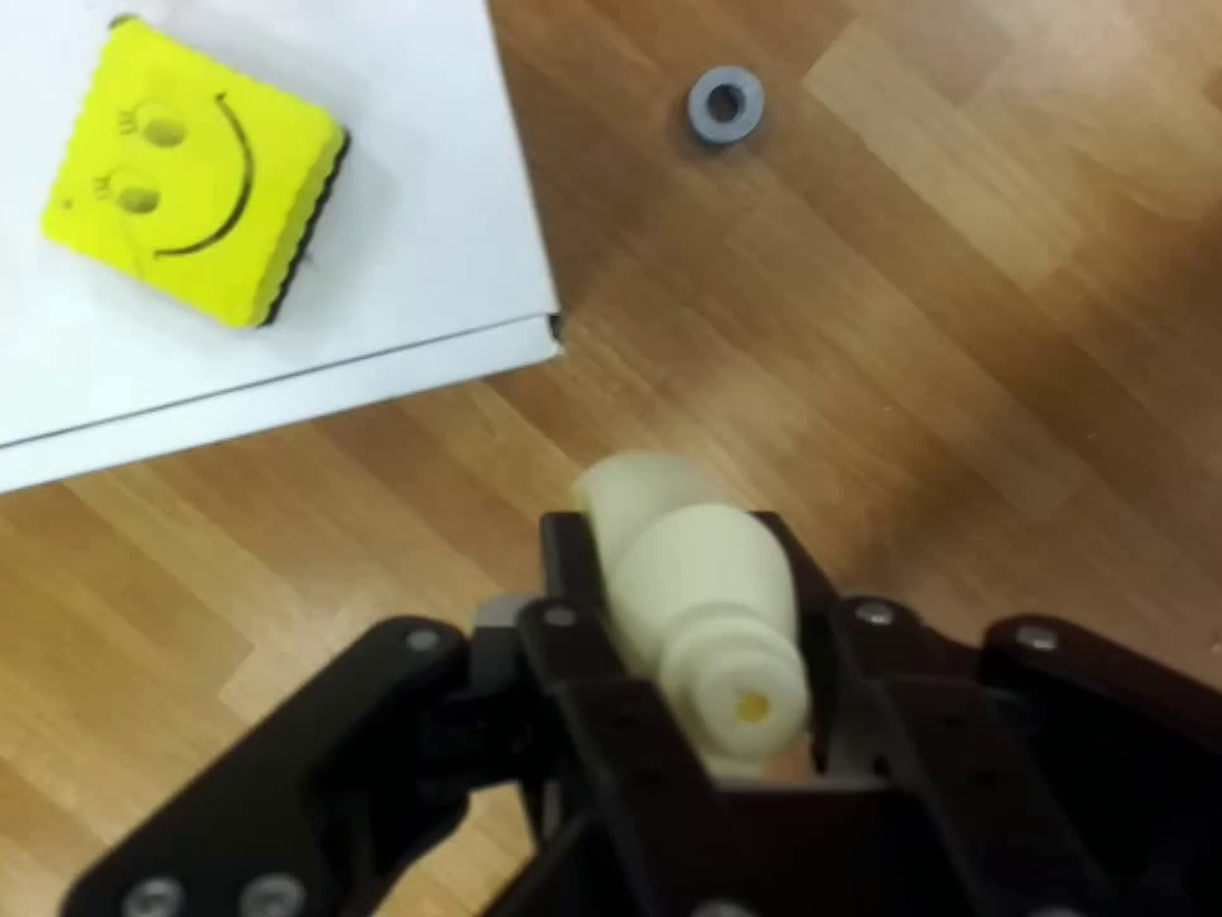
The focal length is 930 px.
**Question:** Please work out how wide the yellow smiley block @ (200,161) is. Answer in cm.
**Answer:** 5.1 cm

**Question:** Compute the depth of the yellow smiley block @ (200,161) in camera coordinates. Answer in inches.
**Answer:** 7.6 in

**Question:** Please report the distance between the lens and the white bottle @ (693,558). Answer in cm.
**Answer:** 13.6 cm

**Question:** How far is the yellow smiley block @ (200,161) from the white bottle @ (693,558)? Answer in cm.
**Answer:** 13.2 cm

